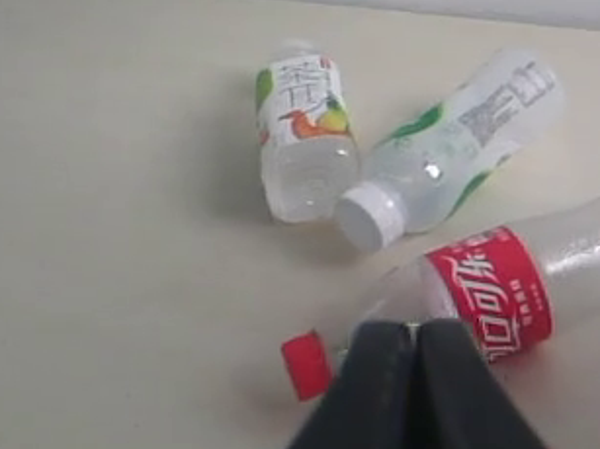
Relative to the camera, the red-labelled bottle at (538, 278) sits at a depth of 478 millimetres.
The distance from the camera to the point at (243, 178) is 686 millimetres.
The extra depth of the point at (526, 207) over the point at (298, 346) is 108 millimetres.
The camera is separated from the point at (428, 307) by 491 millimetres.
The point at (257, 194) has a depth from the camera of 668 millimetres.
